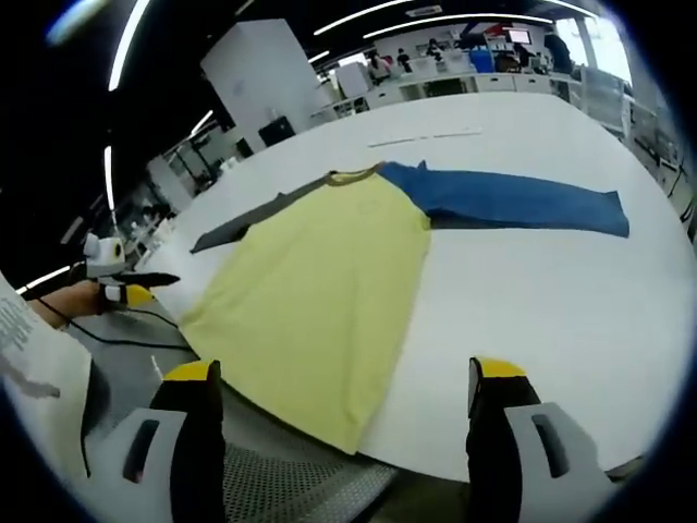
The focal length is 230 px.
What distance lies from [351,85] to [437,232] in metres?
2.542

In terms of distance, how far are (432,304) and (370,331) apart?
59mm

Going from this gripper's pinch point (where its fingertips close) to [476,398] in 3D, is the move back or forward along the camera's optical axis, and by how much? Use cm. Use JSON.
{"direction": "back", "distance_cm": 6.1}

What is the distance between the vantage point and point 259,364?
217 mm

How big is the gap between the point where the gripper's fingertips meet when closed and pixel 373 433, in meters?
0.069

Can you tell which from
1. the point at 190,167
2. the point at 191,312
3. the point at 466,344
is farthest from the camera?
the point at 190,167

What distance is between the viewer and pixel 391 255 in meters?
0.247

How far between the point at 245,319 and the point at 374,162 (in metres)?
0.390

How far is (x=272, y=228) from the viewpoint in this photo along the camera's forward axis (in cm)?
41.8

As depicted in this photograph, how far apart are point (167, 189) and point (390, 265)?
23.813 ft

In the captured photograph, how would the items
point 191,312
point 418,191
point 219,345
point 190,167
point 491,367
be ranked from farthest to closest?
point 190,167, point 191,312, point 418,191, point 219,345, point 491,367

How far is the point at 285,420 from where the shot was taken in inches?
6.33

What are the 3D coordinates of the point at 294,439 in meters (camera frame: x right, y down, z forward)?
(-0.042, 0.152, 0.151)

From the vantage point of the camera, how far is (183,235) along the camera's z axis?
0.815 metres

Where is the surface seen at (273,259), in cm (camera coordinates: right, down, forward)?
(-10.8, -0.3, 34.4)

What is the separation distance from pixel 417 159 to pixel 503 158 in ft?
0.544

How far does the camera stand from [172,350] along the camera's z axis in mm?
283

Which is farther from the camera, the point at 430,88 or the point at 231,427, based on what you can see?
the point at 430,88

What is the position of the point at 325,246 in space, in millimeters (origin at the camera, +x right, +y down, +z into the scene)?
(-26, -20, 311)

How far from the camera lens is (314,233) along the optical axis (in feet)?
1.134

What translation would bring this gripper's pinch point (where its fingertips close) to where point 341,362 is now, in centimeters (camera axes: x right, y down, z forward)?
(-1.4, 3.1, 5.8)

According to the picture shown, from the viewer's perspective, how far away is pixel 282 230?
39.7 centimetres

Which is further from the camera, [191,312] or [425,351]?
[191,312]

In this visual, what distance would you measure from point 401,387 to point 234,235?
478mm

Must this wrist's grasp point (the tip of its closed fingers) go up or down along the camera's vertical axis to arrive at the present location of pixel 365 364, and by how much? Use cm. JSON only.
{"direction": "down", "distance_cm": 2.7}

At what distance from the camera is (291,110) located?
8.006 feet
